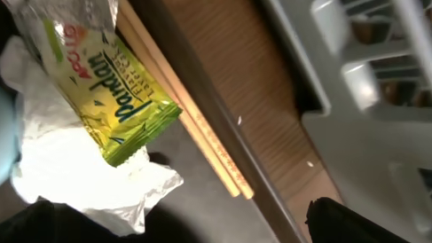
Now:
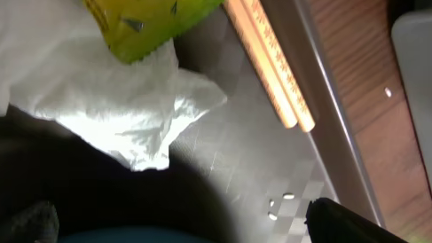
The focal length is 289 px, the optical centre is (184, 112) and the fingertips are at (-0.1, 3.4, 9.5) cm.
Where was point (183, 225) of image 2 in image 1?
out of view
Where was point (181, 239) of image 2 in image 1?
out of view
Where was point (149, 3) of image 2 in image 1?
[127, 125]
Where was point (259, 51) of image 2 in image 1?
[205, 145]
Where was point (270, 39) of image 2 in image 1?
[212, 137]
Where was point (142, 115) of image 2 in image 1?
[125, 197]
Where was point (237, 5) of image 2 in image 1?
[186, 118]
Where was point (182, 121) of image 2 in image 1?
[154, 198]
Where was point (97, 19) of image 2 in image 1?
[96, 141]
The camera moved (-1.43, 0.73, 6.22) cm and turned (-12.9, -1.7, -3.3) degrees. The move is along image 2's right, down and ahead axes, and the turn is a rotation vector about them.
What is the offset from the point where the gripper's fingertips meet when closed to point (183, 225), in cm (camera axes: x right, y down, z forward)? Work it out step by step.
Match in image 1: out of view, so can't triangulate
Depth ≈ 15.7 cm
Right of the camera = (x − centre x) × depth / focal length = (183 − 184) × 15.7 / 289 = -0.1 cm
Down from the camera = (y − centre y) × depth / focal length = (225 − 112) × 15.7 / 289 = 6.1 cm
From the fingertips = (right, down, depth) − fingertips = (-0.1, 6.1, 15.7) − (-0.1, 3.4, 9.5) = (0.0, 2.7, 6.2) cm
Would closing now pinch that exact spot? no
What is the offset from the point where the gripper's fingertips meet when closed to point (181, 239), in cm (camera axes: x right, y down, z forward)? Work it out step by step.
Match in image 1: out of view, so can't triangulate
Depth ≈ 13.5 cm
Right of the camera = (x − centre x) × depth / focal length = (181 − 184) × 13.5 / 289 = -0.1 cm
Down from the camera = (y − centre y) × depth / focal length = (239 − 112) × 13.5 / 289 = 5.9 cm
From the fingertips = (right, down, depth) − fingertips = (-0.1, 5.9, 13.5) − (-0.1, 3.4, 9.5) = (0.0, 2.5, 4.0) cm
Would closing now pinch that exact spot? no
